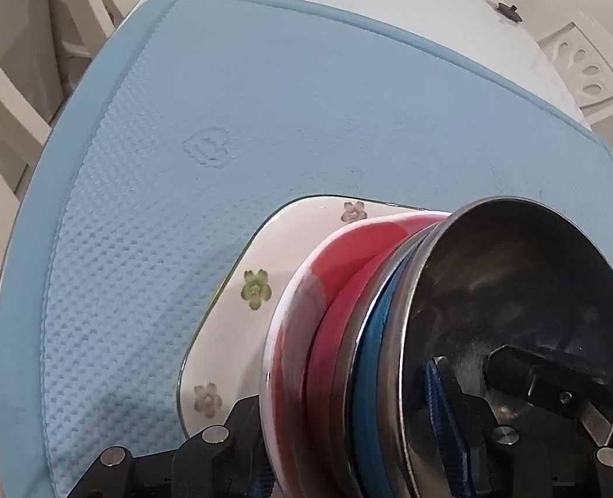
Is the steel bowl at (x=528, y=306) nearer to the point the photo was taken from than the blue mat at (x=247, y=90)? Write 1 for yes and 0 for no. 1
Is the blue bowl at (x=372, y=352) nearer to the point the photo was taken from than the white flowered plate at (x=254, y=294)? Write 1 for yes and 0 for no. 1
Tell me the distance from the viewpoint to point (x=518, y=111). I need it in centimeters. That's 38.3 cm.
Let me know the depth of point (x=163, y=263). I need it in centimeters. Somewhere near 18.2 cm.
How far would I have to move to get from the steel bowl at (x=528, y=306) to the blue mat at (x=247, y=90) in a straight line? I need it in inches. It's about 9.4 in.
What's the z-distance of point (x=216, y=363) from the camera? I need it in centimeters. Estimated at 12.8 cm.
